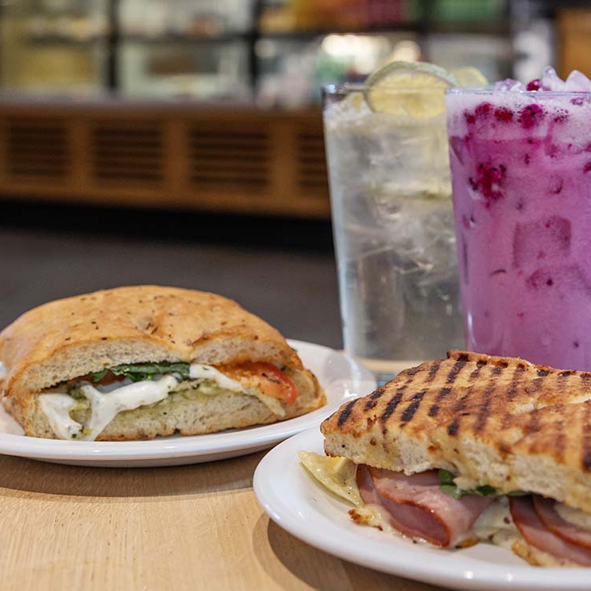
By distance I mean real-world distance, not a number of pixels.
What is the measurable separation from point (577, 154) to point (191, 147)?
6.14 m

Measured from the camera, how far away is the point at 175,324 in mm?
1121

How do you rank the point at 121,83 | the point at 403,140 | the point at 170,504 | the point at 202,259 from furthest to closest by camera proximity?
the point at 121,83 > the point at 202,259 > the point at 403,140 > the point at 170,504

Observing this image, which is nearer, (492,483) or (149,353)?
(492,483)

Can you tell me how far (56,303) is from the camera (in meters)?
1.21

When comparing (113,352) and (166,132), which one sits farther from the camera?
(166,132)

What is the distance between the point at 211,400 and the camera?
1.10 meters

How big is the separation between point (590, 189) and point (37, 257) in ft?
19.1

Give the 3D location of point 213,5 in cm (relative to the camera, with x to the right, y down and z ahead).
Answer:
(-58, -204, 731)

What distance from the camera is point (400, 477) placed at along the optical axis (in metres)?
0.82

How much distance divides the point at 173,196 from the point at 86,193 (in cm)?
75

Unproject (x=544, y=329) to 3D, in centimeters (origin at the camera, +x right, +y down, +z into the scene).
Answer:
(27, 4, 112)

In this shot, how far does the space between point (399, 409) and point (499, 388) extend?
0.09m

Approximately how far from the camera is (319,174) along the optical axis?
6505 millimetres

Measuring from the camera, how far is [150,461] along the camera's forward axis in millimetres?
1001

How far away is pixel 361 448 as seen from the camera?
82 cm

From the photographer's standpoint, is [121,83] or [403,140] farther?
[121,83]

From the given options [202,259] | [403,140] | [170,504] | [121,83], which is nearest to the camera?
[170,504]

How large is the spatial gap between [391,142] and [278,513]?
0.59 m

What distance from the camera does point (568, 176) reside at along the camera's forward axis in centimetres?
107

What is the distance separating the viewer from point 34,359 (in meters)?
1.06

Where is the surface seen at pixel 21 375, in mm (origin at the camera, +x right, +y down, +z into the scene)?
(-274, 79, 1064)

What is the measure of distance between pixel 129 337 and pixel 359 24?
6016 millimetres
